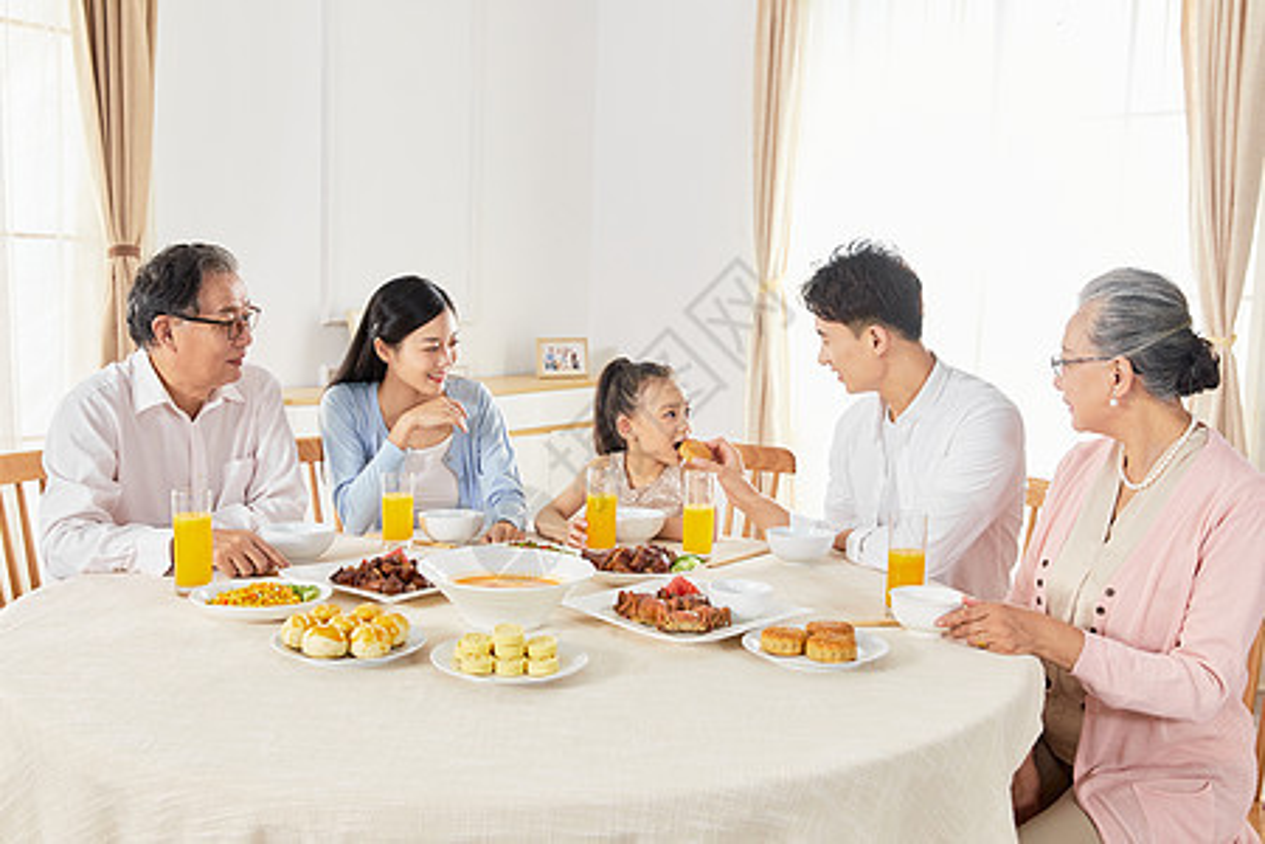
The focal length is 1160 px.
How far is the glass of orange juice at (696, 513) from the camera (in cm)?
240.0
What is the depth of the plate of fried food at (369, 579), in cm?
204.7
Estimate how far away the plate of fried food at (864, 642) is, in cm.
172.2
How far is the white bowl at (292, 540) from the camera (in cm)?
224.2
